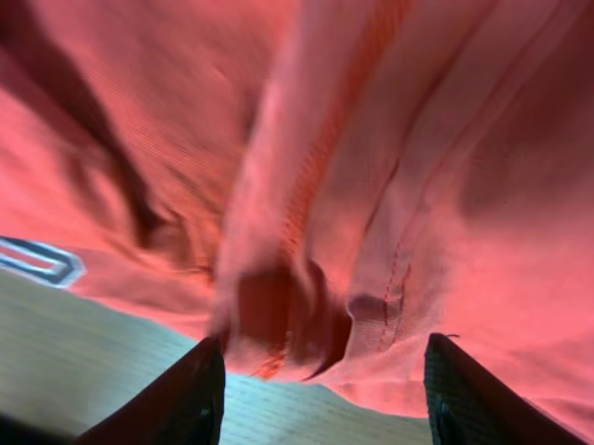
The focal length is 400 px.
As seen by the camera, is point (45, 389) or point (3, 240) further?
point (45, 389)

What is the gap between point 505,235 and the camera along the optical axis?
0.377ft

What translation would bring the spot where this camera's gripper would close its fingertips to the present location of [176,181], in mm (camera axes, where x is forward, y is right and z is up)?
(25, -41, 47)

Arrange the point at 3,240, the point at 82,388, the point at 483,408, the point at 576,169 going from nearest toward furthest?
1. the point at 483,408
2. the point at 576,169
3. the point at 3,240
4. the point at 82,388

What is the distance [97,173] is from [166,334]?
0.326 ft

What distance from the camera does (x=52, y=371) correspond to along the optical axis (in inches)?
8.44

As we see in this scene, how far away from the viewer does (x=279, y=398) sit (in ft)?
0.64

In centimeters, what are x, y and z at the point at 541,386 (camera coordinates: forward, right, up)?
(14.7, 9.4, -6.3)

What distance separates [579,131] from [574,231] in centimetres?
3.0

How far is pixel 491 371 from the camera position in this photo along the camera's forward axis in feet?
0.48

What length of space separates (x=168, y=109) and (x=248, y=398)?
0.15 metres

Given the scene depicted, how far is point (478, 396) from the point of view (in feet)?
0.21

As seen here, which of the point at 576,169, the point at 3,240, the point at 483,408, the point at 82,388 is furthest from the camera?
the point at 82,388

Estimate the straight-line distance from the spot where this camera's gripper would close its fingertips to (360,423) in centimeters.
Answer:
12.1

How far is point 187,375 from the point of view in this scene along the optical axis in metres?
0.07

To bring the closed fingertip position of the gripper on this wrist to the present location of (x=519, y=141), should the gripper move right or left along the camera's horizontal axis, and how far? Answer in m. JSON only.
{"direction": "right", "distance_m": 0.054}

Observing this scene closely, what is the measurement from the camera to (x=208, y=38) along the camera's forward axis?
4.29 inches

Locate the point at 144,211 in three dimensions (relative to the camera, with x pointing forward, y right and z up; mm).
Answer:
(124, -46, 3)

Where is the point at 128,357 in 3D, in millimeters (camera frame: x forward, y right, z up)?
(201, -82, -66)

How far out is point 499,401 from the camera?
62 mm

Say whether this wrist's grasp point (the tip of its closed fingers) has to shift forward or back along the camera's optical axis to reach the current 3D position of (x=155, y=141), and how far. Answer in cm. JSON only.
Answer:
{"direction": "forward", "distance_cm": 2.2}

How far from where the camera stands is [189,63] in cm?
11.2

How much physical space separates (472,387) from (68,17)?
0.414 feet

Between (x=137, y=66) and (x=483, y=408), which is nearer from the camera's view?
(x=483, y=408)

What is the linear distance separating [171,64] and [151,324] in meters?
0.12

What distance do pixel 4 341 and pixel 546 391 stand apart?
251 mm

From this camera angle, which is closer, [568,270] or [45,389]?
[568,270]
